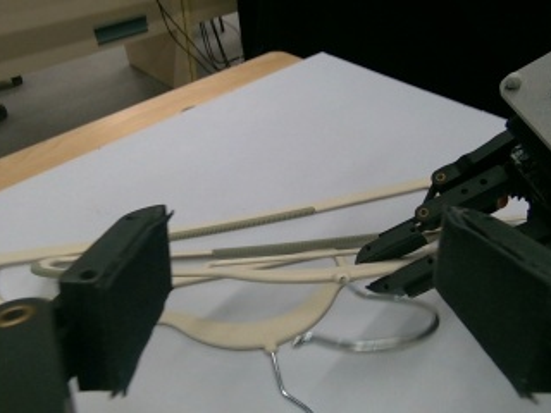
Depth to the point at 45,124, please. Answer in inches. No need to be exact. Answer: 62 in.
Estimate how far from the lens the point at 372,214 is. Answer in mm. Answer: 351 mm.
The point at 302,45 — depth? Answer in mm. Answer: 1301 mm.
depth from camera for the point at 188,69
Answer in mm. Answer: 1692 mm.
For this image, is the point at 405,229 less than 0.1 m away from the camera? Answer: No.
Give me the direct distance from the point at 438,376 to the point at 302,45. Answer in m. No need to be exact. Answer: 1.25 m.
